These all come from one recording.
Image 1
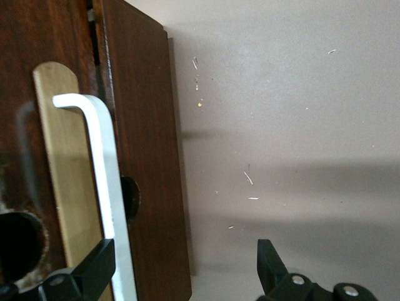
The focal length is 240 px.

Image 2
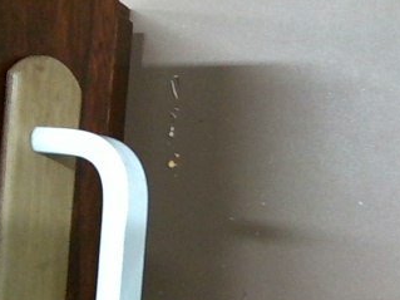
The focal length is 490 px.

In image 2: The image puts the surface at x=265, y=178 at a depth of 27 cm.
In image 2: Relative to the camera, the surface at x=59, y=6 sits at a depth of 18 cm.
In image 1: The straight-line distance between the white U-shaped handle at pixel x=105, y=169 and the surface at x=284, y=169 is 18 cm.
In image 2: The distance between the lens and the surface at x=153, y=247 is 30 cm.
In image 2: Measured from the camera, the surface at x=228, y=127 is 28 cm away.
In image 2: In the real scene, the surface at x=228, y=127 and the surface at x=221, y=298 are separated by 10 cm, point to point.
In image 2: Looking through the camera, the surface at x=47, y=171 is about 17 cm away.
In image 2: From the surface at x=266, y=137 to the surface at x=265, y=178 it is 2 cm.
